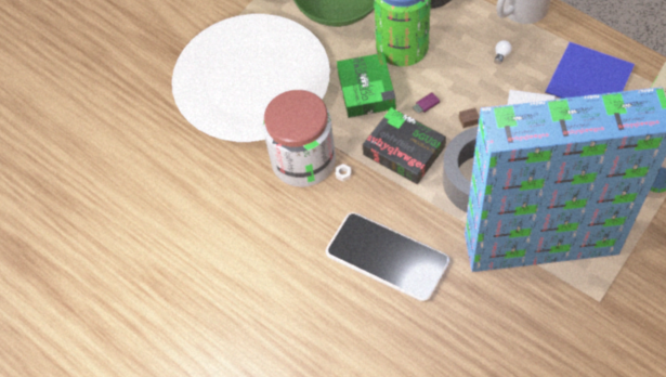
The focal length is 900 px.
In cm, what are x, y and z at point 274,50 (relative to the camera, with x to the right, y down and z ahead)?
(-8.7, -20.5, 134.9)

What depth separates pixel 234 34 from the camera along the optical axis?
53.60 inches

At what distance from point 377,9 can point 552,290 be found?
1.462 feet

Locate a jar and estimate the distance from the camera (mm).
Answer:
(299, 138), 1137 mm

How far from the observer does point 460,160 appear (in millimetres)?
1218

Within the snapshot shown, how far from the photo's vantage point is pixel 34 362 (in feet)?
3.715

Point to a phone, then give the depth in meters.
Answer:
(388,257), 1.163 meters

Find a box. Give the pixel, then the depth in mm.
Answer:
(563, 177), 962 mm

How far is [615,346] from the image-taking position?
1.091 metres

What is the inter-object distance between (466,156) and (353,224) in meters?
0.182

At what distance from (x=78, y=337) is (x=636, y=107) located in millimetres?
722

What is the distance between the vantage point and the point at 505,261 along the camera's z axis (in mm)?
1132

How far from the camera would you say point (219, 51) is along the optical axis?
1352 millimetres

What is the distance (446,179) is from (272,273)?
0.258 meters

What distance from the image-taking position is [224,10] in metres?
1.403

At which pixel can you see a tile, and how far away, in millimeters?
(588, 74), 1289 millimeters

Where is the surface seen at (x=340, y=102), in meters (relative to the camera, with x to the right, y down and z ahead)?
(0.011, -0.123, 1.299)

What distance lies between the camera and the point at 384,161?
1.226m
